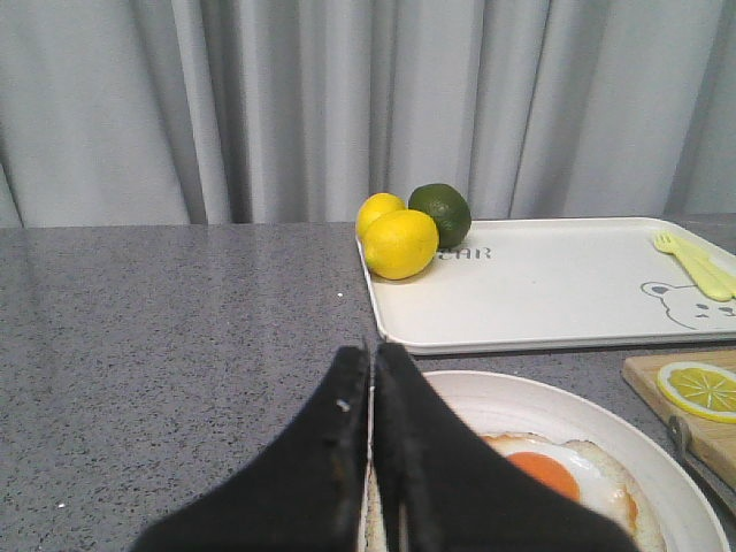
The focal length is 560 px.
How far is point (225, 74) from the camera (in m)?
0.674
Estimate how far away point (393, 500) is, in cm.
8.2
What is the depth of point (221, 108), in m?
0.684
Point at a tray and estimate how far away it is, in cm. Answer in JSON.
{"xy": [558, 282], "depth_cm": 54.2}
